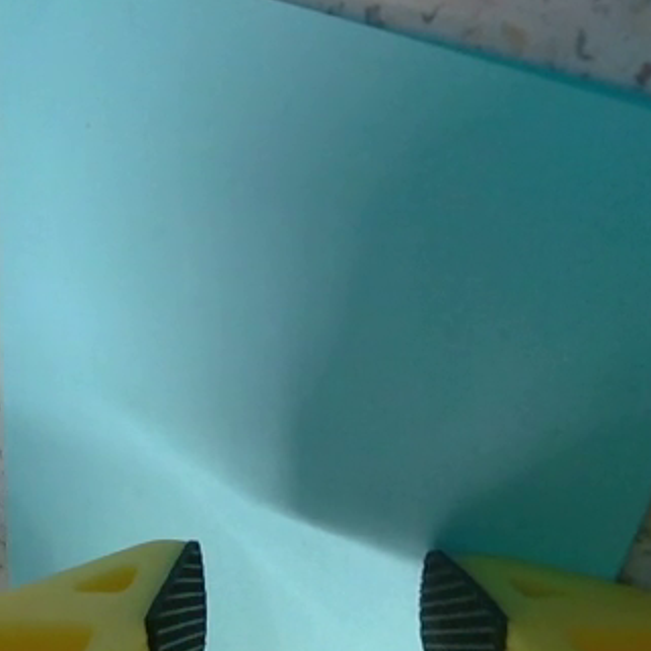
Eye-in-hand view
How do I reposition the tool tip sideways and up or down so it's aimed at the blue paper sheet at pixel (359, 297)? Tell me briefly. Move 0.1 inches right and 1.3 inches up.
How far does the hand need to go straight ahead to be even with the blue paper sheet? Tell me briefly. Around 0.3 inches forward.
